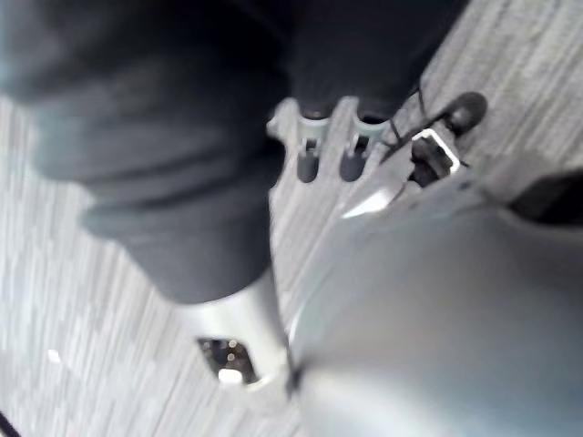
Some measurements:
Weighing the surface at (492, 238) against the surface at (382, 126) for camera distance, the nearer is the surface at (492, 238).
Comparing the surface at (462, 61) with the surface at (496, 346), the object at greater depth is the surface at (462, 61).
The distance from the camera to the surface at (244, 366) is 3 inches.
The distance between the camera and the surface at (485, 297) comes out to 3 inches.
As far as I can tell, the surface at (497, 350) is 3 inches from the camera.
